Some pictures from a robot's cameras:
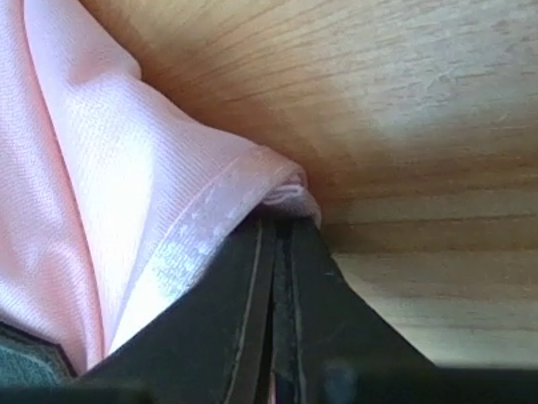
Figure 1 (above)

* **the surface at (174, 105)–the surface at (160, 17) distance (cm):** 1.7
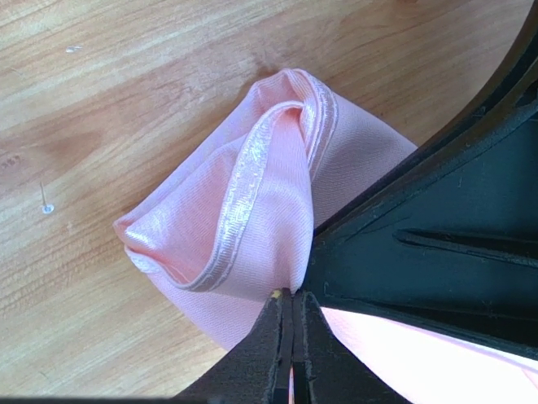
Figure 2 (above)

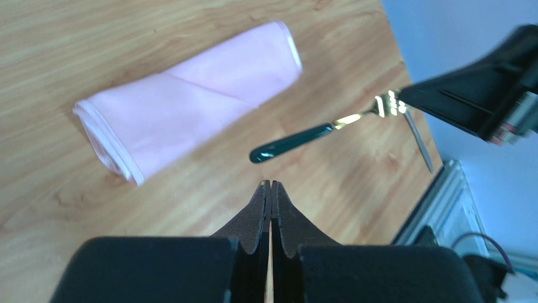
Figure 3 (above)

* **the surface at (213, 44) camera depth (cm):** 32.8
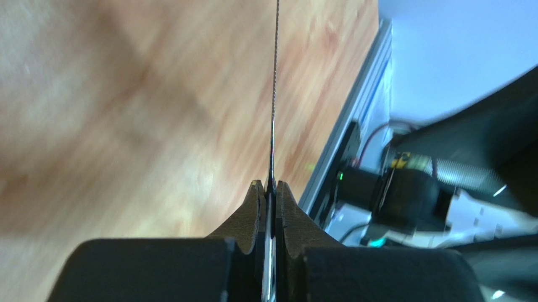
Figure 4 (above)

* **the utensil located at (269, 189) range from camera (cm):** 12.8
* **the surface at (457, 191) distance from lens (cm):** 34.2
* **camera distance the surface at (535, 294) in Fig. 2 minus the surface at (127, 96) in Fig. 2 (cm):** -2.6
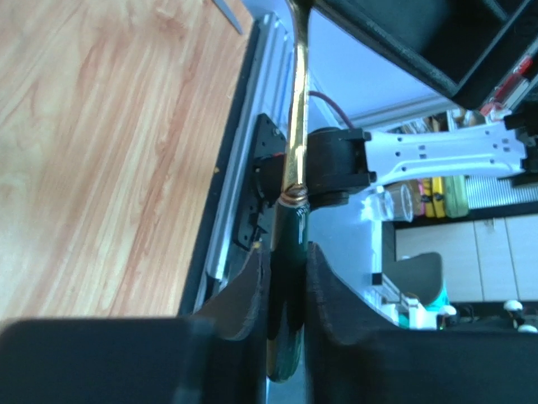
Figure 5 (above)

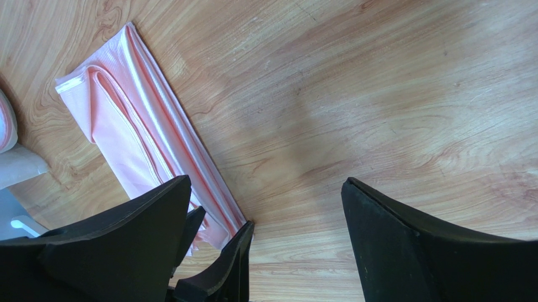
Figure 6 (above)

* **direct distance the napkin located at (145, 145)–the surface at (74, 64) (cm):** 12.0
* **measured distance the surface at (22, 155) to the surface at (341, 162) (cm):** 54.7
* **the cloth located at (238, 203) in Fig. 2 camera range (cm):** 13.6
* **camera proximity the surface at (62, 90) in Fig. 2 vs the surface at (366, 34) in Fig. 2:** surface at (62, 90) in Fig. 2
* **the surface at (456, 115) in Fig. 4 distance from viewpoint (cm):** 14.6
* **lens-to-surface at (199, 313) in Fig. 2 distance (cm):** 15.6
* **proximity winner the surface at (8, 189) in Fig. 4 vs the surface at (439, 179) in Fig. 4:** surface at (8, 189) in Fig. 4
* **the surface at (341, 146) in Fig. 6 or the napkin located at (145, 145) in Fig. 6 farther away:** napkin located at (145, 145) in Fig. 6
